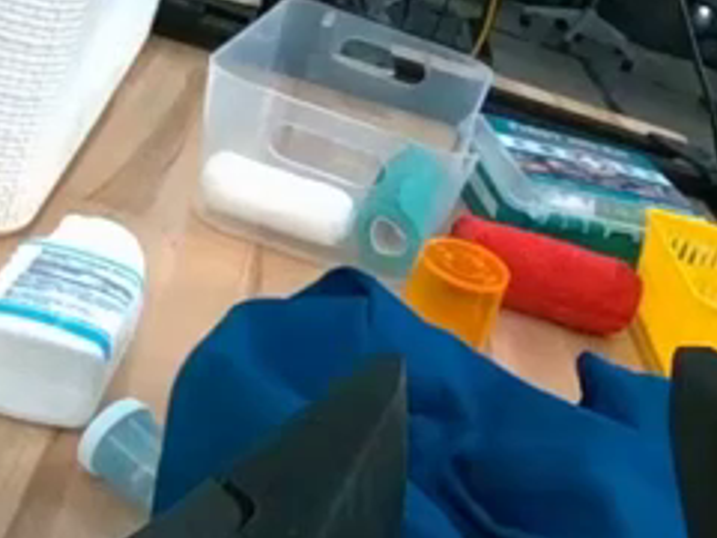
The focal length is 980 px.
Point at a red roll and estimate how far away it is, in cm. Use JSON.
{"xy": [575, 288], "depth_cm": 51.3}
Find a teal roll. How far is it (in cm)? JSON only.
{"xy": [401, 213], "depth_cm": 48.9}
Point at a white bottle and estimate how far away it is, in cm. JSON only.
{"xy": [43, 330], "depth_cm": 31.3}
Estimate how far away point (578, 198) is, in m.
0.58
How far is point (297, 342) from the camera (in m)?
0.29
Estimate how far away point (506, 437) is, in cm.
25.5
